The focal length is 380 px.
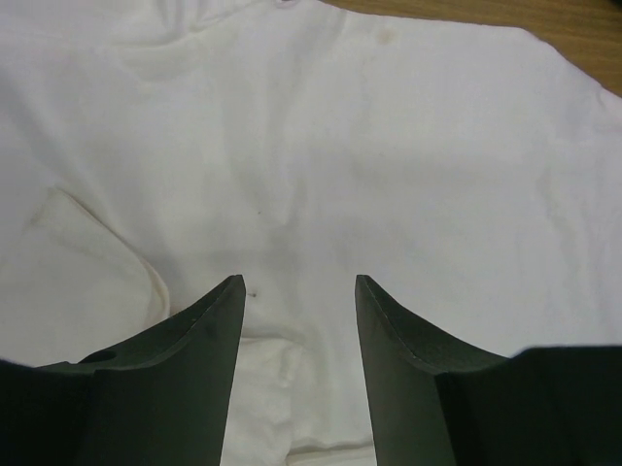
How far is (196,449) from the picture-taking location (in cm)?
9.1

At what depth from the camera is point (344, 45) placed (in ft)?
0.712

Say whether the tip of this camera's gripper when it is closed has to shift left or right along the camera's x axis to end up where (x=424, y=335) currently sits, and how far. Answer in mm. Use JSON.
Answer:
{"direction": "right", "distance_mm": 32}

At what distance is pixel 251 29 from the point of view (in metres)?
0.201

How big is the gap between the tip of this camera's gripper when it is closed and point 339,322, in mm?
99

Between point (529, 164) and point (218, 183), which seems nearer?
point (218, 183)

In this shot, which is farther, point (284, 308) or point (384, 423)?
point (284, 308)

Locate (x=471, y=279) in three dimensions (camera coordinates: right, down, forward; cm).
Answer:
(10.8, 3.0, 26.0)

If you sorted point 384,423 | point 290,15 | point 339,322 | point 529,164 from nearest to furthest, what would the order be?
1. point 384,423
2. point 290,15
3. point 339,322
4. point 529,164

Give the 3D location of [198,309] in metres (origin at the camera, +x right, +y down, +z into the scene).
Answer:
(-0.033, 0.021, 0.109)

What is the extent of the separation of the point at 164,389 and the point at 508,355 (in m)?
0.273

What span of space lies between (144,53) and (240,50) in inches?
1.87

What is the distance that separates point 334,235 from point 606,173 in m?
0.215

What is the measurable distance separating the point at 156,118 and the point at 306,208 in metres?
0.093

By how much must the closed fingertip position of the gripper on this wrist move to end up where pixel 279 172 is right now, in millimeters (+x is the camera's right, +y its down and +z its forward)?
(-13, -55, 66)

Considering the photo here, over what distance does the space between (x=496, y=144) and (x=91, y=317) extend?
26.5 cm

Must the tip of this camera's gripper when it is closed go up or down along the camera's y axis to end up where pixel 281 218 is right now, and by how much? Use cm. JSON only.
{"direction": "up", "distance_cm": 2.9}

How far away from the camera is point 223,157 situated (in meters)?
0.205

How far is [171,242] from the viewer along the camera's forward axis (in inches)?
8.04

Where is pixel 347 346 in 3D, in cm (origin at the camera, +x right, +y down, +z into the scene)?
(2.1, 7.1, 24.3)

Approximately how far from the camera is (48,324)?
0.194 m

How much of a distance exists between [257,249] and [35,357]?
127mm

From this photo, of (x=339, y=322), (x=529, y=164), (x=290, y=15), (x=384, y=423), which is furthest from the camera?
(x=529, y=164)

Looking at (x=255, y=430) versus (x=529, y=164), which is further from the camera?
(x=529, y=164)

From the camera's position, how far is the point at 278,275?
0.224 meters

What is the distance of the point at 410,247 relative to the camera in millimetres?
245

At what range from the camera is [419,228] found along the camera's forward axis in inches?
9.64
